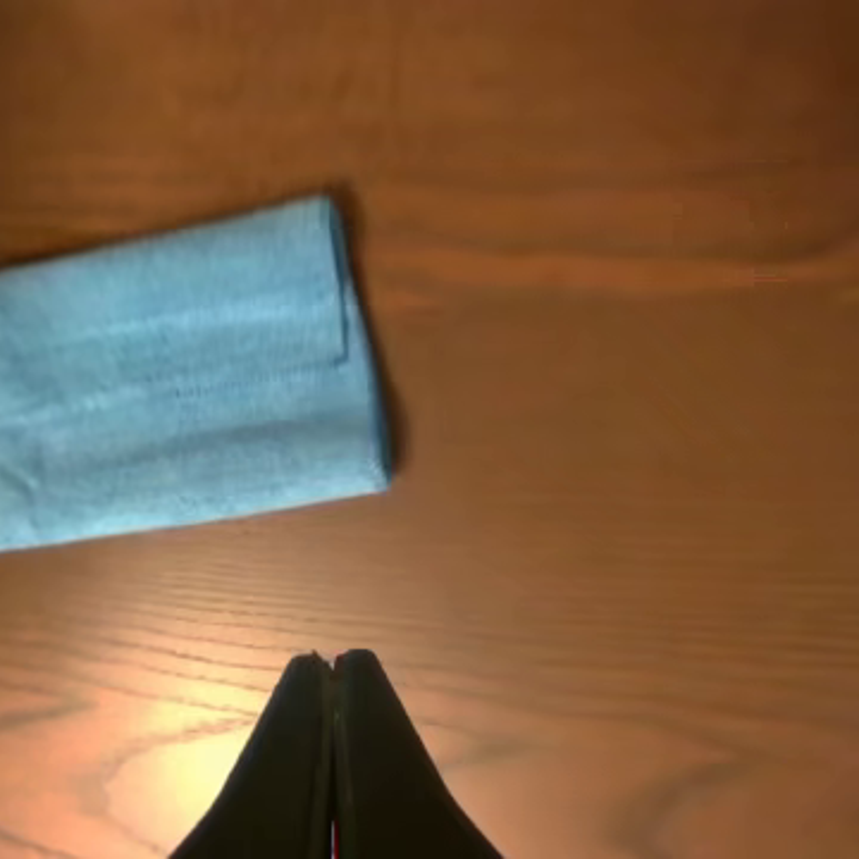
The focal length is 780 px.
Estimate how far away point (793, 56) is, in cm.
29.8
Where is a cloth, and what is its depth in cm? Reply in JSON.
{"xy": [120, 390], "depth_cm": 35.3}
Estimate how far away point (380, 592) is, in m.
0.33
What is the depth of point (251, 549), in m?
0.34
